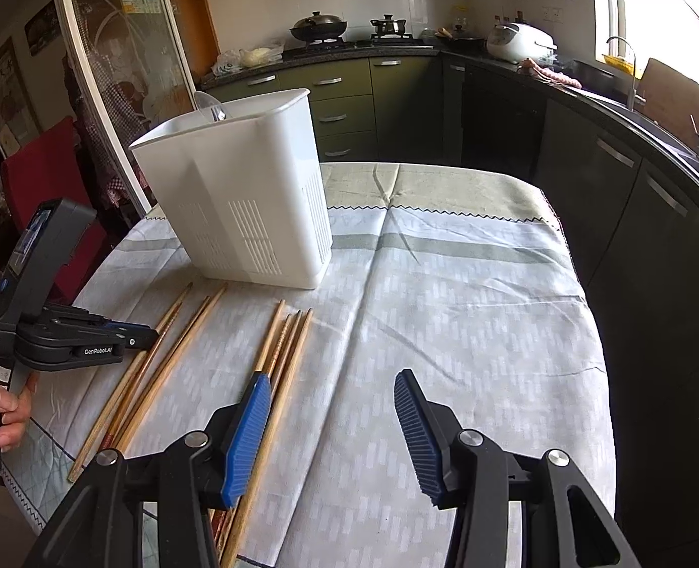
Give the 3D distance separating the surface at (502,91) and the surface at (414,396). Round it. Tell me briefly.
Approximately 1.22 meters.
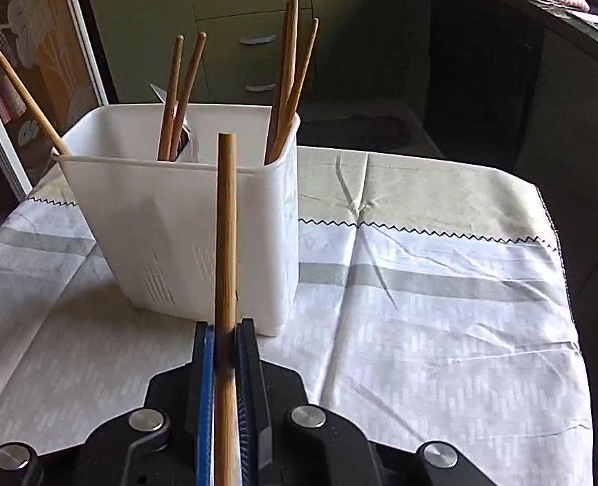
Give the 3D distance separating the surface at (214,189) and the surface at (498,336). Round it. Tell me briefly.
Approximately 0.24 meters.
